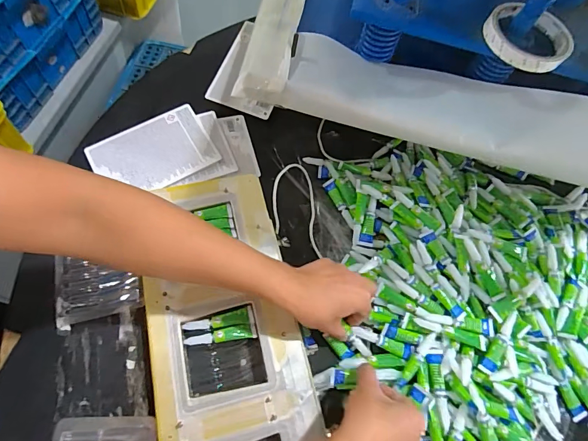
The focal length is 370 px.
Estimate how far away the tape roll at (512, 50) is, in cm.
41.0
